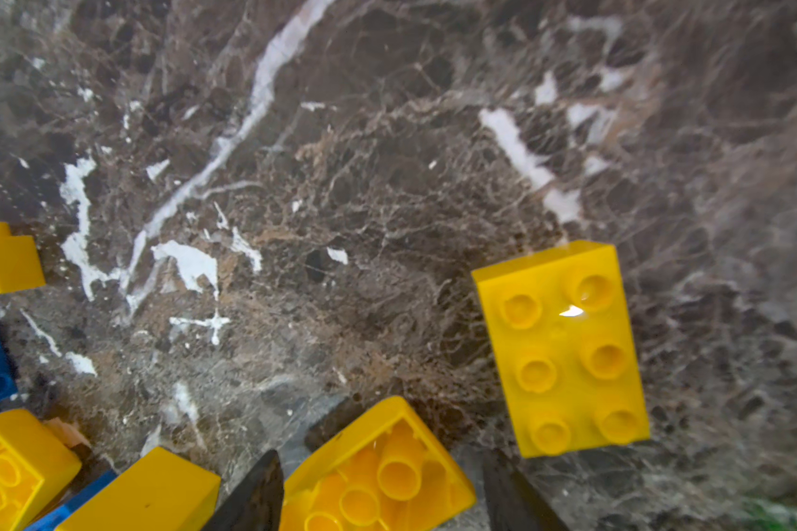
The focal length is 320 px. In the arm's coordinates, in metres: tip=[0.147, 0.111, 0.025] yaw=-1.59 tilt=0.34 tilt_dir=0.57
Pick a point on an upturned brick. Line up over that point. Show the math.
Upturned brick: at (371, 488)
Going straight down, the gripper lands at: (382, 466)
Gap right in the image ≈ -0.003 m
Gap up in the image ≈ -0.009 m
Image right, in the arm's axes = (cos(yaw), sin(yaw)) = (cos(-1.59), sin(-1.59)) = (-0.019, -1.000)
Image up, in the arm's axes = (-sin(yaw), cos(yaw)) = (1.000, -0.019)
Move = gap right · image right + gap up · image up = -0.003 · (-0.019, -1.000) + (-0.009) · (1.000, -0.019) = (-0.009, 0.003) m
Goal = tip + move = (0.147, 0.111) + (-0.009, 0.003) = (0.138, 0.114) m
Distance to move = √((-0.009)² + 0.003²) = 0.009 m
Lined up already (within 0.02 m)? 0.009 < 0.02, so yes
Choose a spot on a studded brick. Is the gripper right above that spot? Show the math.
Studded brick: at (561, 349)
Going straight down, the gripper lands at: (382, 466)
Gap right in the image ≈ 0.046 m
Gap up in the image ≈ 0.037 m
Image right, in the arm's axes = (cos(yaw), sin(yaw)) = (cos(-1.59), sin(-1.59)) = (-0.019, -1.000)
Image up, in the arm's axes = (-sin(yaw), cos(yaw)) = (1.000, -0.019)
Move = gap right · image right + gap up · image up = 0.046 · (-0.019, -1.000) + 0.037 · (1.000, -0.019) = (0.036, -0.047) m
Goal = tip + move = (0.147, 0.111) + (0.036, -0.047) = (0.183, 0.064) m
Distance to move = √(0.036² + (-0.047)²) = 0.059 m
Lined up (within 0.02 m)? 0.059 ≥ 0.02, so no
